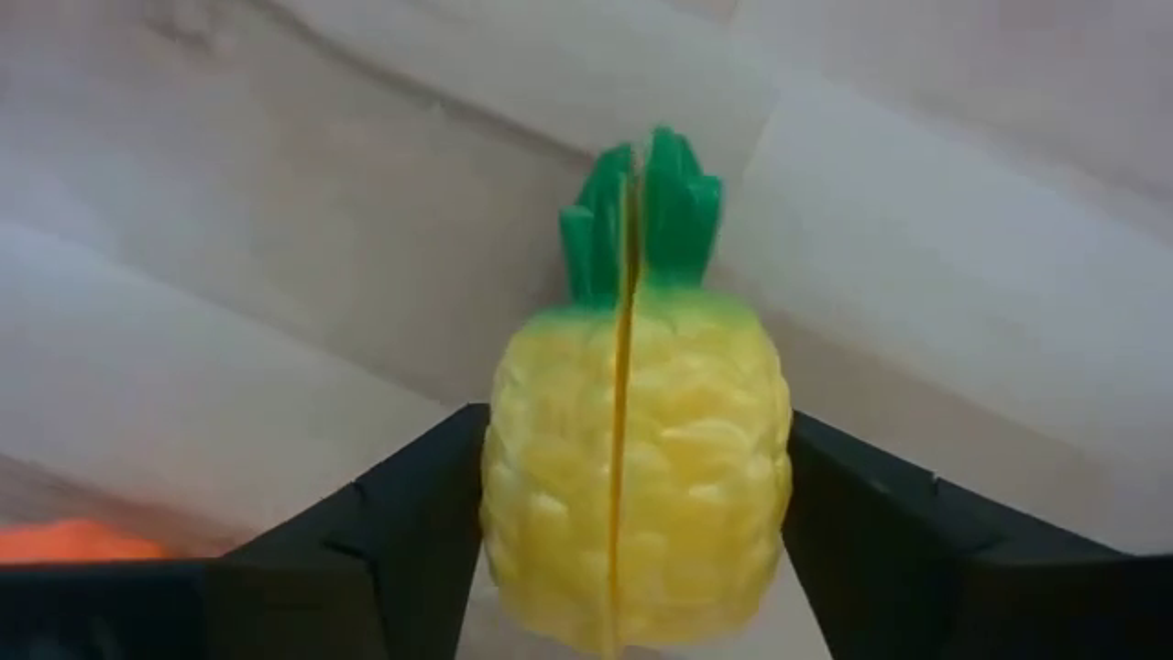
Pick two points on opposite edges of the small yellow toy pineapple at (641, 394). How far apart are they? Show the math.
Actual size ≈ 4.5 cm
Edges: (492, 394), (789, 394)
Size in pixels = 789 − 492 = 297 px
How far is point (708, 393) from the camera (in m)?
0.083
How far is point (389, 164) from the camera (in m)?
0.114
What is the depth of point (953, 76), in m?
0.113
